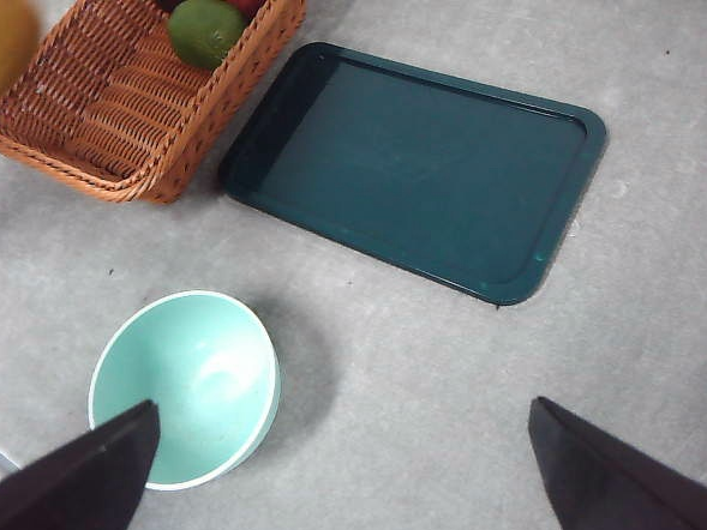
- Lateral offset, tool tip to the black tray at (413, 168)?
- right: 5.2 cm
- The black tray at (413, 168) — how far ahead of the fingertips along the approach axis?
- roughly 31.2 cm
